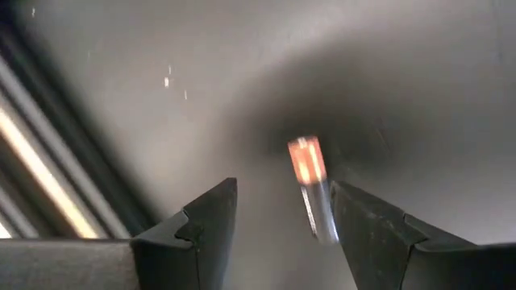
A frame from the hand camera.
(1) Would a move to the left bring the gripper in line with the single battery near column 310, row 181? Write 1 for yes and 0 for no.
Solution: 0
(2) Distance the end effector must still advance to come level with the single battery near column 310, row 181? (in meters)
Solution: 0.007
